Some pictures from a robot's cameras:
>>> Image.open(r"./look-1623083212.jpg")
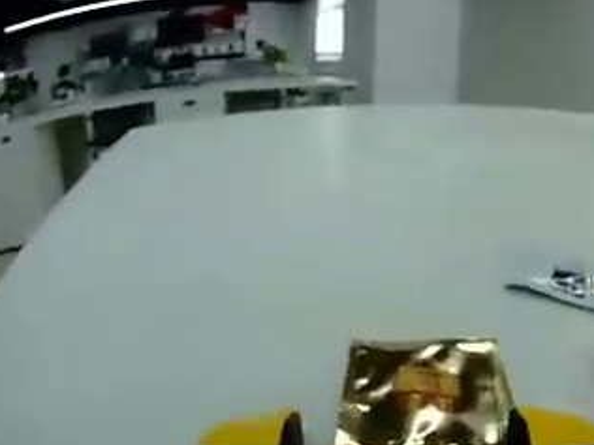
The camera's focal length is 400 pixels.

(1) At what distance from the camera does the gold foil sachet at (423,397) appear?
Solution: 132 mm
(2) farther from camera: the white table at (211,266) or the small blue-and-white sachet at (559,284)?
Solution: The white table
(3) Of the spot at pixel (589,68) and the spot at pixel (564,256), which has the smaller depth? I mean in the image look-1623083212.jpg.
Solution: The spot at pixel (564,256)
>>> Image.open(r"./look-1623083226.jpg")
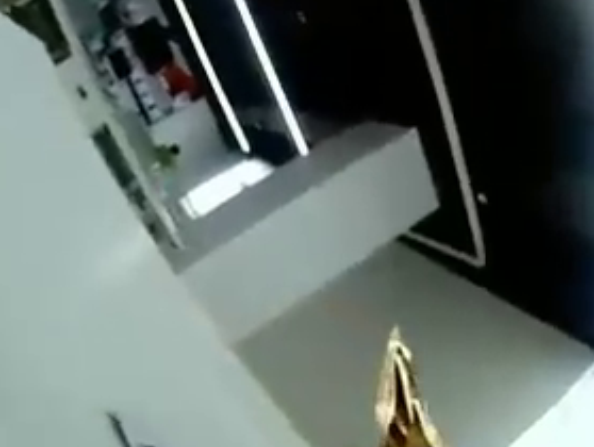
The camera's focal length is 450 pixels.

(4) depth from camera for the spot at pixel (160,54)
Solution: 5002 mm
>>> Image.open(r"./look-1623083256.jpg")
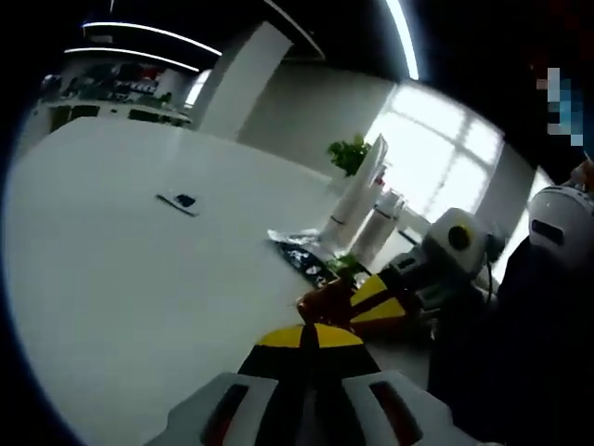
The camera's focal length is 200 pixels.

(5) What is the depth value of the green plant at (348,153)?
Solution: 1021 mm
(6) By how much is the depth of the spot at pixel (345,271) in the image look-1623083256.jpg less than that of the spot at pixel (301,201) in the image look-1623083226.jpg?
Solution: 2893 mm
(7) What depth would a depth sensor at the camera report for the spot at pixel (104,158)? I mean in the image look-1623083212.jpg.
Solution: 579 mm
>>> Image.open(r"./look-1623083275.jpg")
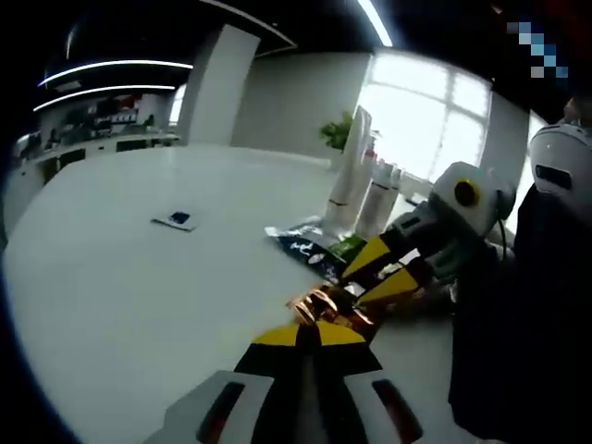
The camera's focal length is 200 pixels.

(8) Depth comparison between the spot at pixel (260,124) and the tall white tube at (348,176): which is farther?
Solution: The spot at pixel (260,124)
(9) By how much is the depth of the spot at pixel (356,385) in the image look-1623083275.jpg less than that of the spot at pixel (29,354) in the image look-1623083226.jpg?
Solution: 125 mm
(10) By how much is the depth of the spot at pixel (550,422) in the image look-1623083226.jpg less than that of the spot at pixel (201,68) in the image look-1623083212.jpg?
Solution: 2624 mm
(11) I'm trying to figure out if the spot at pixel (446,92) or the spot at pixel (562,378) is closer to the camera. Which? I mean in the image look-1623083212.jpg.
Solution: The spot at pixel (562,378)
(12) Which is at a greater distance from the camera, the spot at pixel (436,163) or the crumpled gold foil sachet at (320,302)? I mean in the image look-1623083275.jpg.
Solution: The spot at pixel (436,163)
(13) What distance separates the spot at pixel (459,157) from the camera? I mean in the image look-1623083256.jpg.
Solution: 1794 mm
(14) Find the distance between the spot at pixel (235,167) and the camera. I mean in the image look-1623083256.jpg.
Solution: 464 mm
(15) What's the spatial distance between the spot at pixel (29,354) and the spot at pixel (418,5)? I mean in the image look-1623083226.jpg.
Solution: 2906 mm
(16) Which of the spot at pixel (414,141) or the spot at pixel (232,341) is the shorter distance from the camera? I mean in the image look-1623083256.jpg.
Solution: The spot at pixel (232,341)
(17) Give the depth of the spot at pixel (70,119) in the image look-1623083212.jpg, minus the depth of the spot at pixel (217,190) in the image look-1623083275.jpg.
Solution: 2120 mm
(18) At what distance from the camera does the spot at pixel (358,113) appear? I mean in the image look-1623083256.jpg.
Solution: 2396 mm
